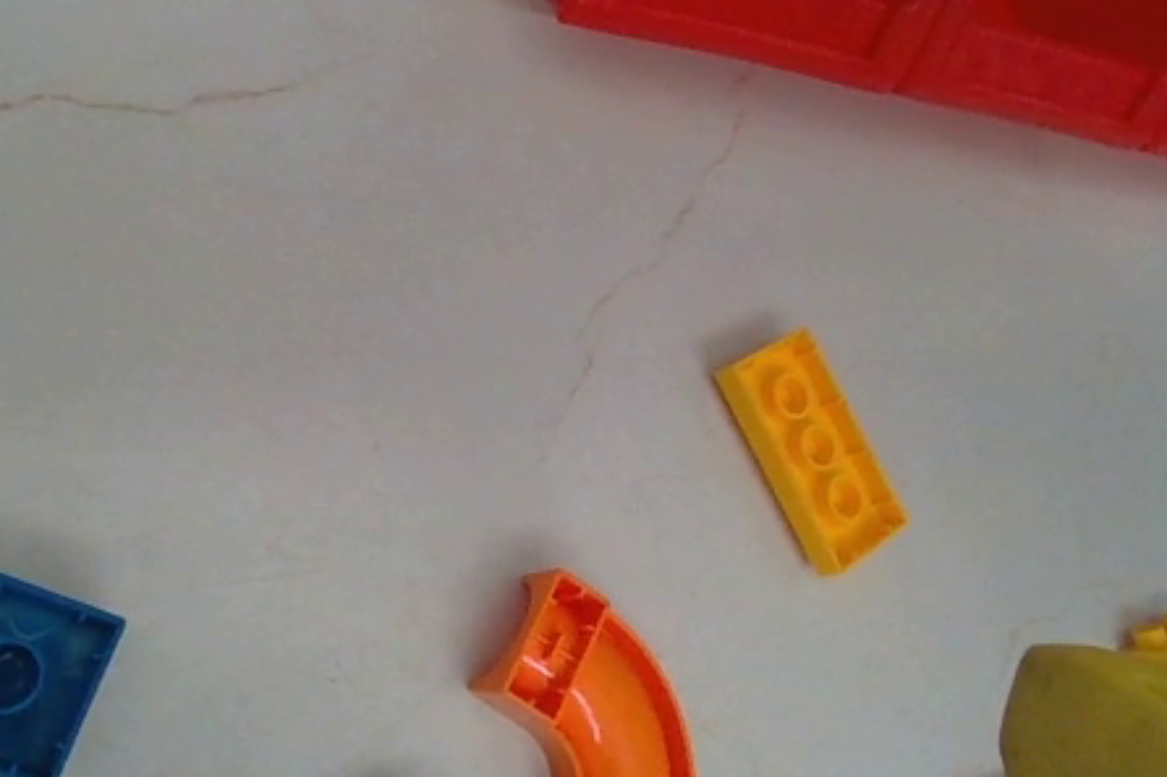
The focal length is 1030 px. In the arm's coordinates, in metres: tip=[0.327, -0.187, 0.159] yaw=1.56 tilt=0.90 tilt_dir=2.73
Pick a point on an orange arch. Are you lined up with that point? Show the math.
Orange arch: pixel (579, 676)
Going straight down, the gripper lands at: (192, 709)
Error right in the image: about 0.086 m
Error up in the image: about 0.006 m
Image right, in the arm's axes = (cos(yaw), sin(yaw)) = (cos(1.56), sin(1.56)) = (0.011, 1.000)
Image up, in the arm's axes = (-sin(yaw), cos(yaw)) = (-1.000, 0.011)
Move = error right * image right + error up * image up = 0.086 * (0.011, 1.000) + 0.006 * (-1.000, 0.011) = (-0.005, 0.086) m
Target = tip + move = (0.327, -0.187) + (-0.005, 0.086) = (0.322, -0.101) m
Distance to move = sqrt((-0.005)^2 + 0.086^2) = 0.086 m
Lined up (within 0.02 m)? 0.086 >= 0.02, so no
